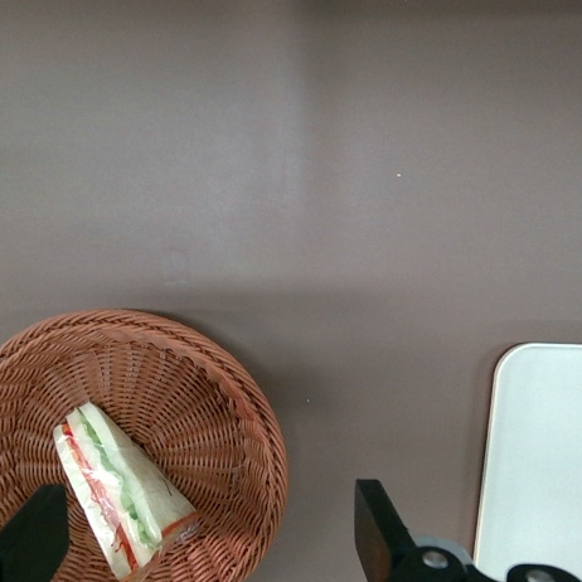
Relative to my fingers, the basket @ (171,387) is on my left.
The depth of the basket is 46 cm.
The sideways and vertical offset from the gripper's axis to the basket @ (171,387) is 5 cm to the left and 7 cm down.
